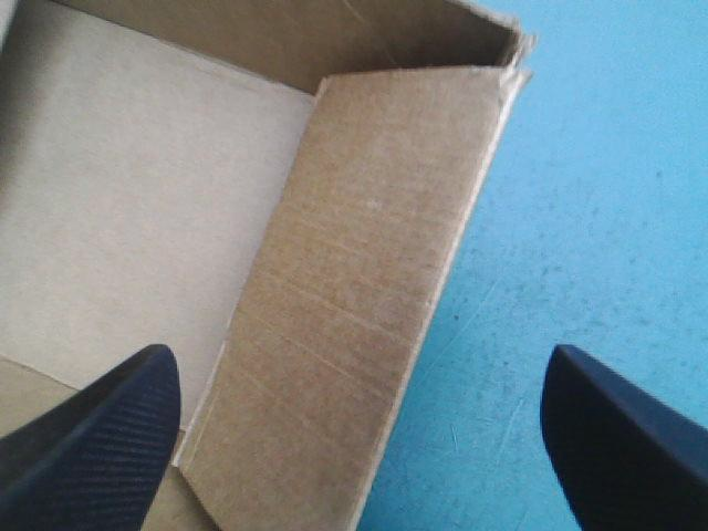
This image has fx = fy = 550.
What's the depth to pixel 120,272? 11.0 inches
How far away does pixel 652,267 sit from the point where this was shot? 10.3 inches
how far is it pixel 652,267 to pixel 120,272 10.2 inches
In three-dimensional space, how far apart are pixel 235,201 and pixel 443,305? 4.6 inches
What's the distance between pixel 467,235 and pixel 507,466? 4.4 inches
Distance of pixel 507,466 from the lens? 10.3 inches
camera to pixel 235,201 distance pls 10.9 inches
